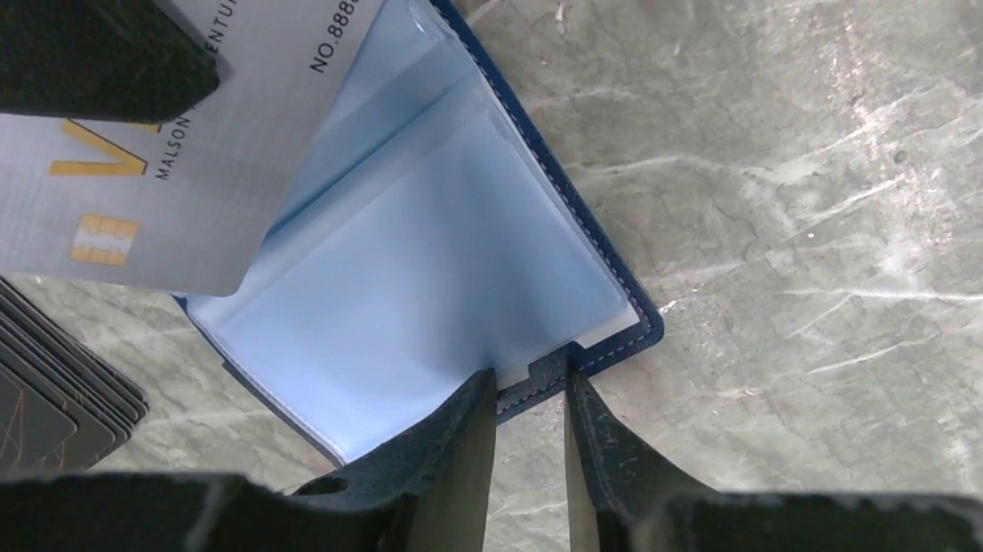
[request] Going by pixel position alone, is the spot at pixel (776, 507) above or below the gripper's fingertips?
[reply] In the camera image, the spot at pixel (776, 507) is below the gripper's fingertips.
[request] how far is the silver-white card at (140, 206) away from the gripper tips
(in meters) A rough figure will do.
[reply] 0.09 meters in a straight line.
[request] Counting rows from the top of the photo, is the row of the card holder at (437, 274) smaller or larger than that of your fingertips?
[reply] The row number is smaller for the card holder at (437, 274).
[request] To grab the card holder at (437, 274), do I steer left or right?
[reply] Left, that's it.
